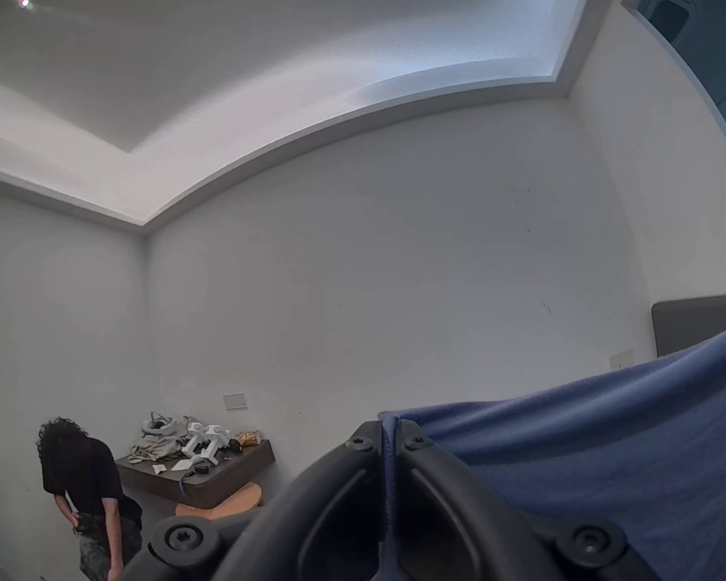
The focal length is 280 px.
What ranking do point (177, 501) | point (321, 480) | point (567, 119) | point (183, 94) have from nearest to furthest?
point (321, 480)
point (177, 501)
point (567, 119)
point (183, 94)

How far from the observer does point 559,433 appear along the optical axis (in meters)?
0.10

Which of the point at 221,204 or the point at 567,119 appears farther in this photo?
the point at 221,204

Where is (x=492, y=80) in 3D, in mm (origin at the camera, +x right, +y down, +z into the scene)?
(702, -1216, 1220)

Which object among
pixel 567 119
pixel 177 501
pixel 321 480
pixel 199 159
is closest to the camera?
pixel 321 480

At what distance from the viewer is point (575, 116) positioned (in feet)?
3.98

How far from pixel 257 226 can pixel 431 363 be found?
1264 mm

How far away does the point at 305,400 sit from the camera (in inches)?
57.00

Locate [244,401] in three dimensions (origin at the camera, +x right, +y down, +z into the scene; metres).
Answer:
(-0.729, 0.661, 1.547)

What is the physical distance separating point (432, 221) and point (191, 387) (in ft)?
6.11

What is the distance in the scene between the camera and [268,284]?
5.159 ft

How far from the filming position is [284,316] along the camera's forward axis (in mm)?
1524

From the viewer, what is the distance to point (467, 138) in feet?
4.50

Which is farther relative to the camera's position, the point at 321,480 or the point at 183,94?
the point at 183,94

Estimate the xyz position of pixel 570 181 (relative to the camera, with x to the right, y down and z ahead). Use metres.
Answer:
(1.118, -0.617, 1.202)

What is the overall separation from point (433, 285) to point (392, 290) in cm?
20.3

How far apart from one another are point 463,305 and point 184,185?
2.05 metres

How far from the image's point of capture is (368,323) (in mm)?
1403

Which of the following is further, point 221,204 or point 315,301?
point 221,204

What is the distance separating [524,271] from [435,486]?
1404 mm

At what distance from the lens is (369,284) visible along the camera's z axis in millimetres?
1423

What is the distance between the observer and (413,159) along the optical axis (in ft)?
4.71

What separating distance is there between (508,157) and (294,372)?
5.434ft
